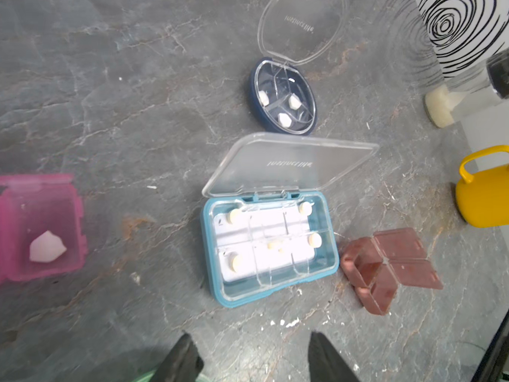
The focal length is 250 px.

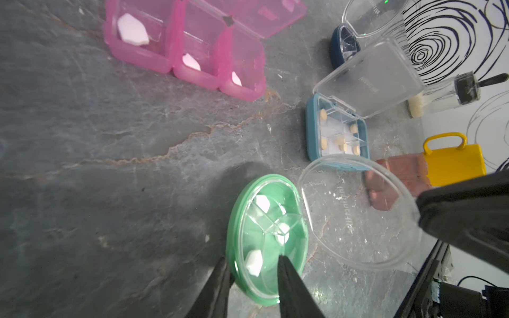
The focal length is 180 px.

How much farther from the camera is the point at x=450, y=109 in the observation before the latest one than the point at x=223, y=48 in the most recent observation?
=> 308 mm
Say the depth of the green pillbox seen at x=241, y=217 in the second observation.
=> approx. 103 mm
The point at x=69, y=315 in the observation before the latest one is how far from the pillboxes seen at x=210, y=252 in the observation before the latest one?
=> approx. 76 mm
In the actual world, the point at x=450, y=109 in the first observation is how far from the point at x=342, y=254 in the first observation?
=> approx. 349 mm
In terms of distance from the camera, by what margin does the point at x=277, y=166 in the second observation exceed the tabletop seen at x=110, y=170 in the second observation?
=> approx. 66 mm
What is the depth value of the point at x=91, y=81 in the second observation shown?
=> approx. 85 mm
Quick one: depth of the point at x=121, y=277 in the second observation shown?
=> approx. 82 mm
